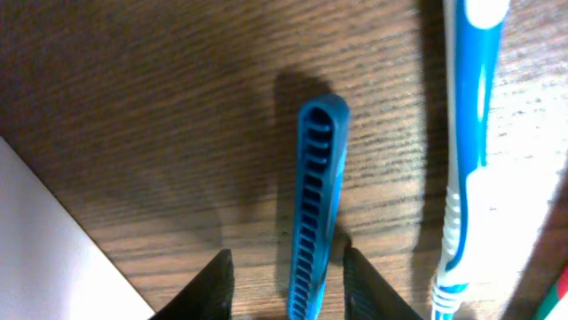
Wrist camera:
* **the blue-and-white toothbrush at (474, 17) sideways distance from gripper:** right 4 cm
